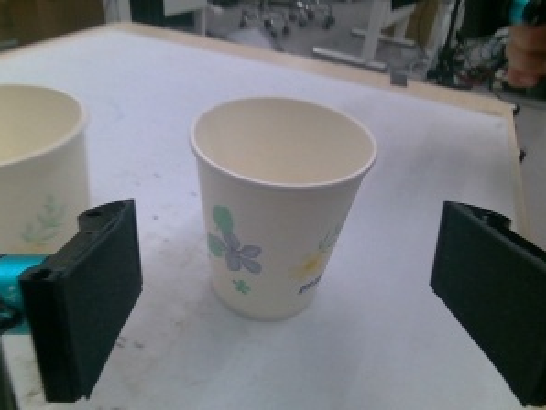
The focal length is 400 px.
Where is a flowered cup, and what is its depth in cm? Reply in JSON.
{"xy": [279, 205], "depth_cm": 13.1}
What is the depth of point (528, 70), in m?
0.309
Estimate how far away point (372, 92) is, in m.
0.430
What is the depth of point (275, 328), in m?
0.180
